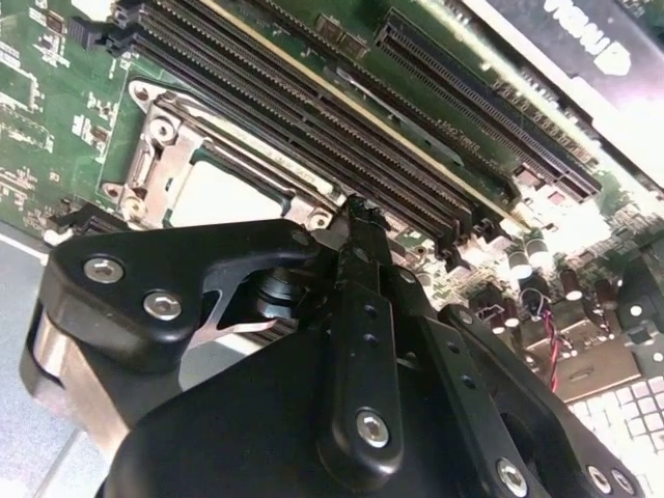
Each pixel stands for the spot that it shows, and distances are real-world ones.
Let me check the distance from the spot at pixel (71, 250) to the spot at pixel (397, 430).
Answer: 6.2 cm
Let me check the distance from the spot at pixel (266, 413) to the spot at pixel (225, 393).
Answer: 0.7 cm
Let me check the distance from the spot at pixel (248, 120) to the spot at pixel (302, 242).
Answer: 6.2 cm
